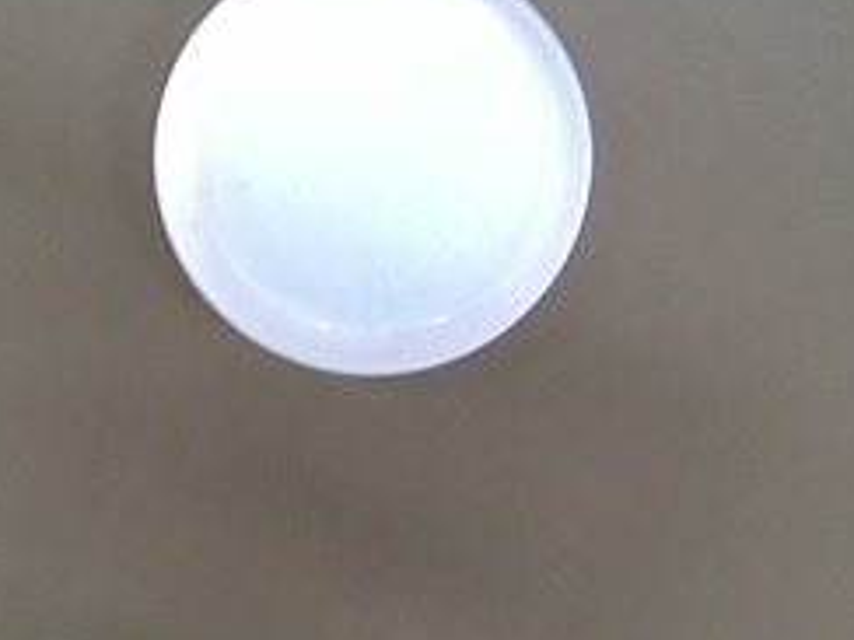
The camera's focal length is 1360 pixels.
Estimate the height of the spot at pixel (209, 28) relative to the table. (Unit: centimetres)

About 1.8 centimetres.

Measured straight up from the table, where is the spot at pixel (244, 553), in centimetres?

About 0.0 centimetres.

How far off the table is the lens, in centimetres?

About 58.7 centimetres.

